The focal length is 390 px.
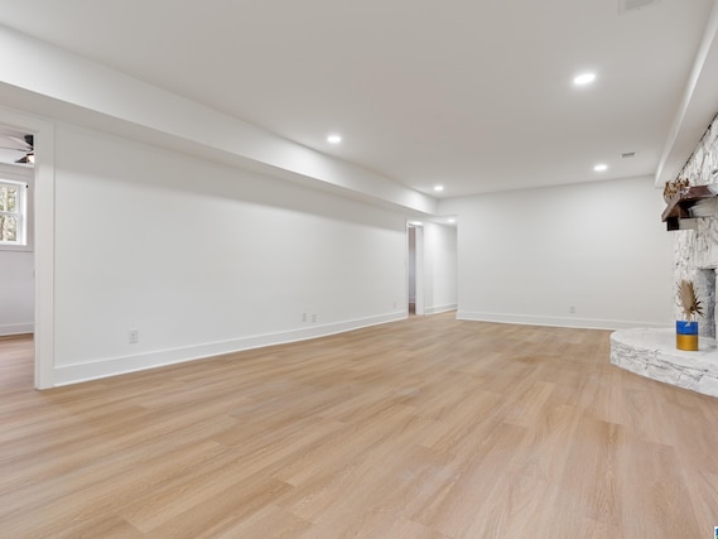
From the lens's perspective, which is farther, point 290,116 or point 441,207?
point 441,207

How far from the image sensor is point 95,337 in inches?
135

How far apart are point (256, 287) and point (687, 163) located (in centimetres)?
564

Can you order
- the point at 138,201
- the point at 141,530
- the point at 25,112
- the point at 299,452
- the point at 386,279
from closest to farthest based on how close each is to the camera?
the point at 141,530 → the point at 299,452 → the point at 25,112 → the point at 138,201 → the point at 386,279

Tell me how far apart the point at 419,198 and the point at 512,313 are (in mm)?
2885

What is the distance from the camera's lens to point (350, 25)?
261 cm

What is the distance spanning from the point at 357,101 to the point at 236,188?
189cm

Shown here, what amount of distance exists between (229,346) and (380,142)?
313 cm

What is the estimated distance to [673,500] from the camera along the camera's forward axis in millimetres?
1690

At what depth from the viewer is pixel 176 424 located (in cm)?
242

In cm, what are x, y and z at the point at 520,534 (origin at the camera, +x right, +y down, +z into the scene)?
(59, 97, 145)

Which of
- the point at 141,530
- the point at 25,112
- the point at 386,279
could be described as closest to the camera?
the point at 141,530

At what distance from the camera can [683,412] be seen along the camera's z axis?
2807mm

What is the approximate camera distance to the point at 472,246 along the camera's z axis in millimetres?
8129

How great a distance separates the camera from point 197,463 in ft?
6.32

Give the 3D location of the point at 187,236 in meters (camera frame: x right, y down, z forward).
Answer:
(-1.88, -0.36, 4.18)

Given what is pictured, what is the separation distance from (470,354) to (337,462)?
307 centimetres

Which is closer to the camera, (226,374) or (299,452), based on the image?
(299,452)

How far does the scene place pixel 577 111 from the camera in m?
4.02

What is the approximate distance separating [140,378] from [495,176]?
5.88 meters

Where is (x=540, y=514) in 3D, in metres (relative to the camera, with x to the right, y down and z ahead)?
(0.72, 0.97, 1.58)

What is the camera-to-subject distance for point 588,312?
275 inches

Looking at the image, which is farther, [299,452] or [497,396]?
[497,396]
